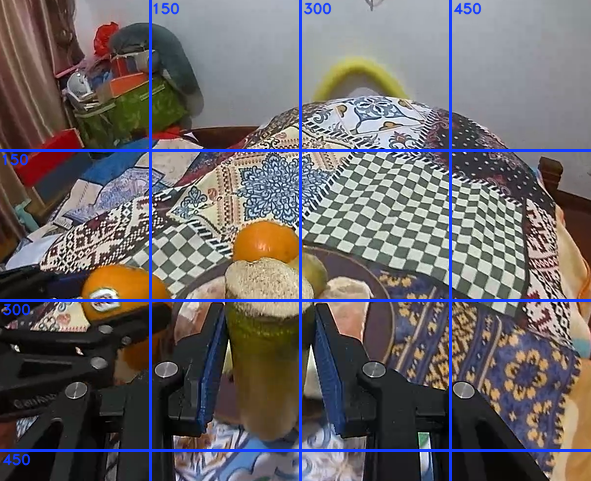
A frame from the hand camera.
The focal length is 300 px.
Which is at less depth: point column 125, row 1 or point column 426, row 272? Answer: point column 426, row 272
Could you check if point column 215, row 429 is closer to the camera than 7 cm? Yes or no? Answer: no
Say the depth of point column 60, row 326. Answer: 23.7 cm
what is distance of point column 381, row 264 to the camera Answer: 29.2 cm
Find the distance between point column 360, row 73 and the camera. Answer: 114.0 cm
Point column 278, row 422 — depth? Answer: 13.0 cm
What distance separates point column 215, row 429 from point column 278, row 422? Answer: 8.2 cm
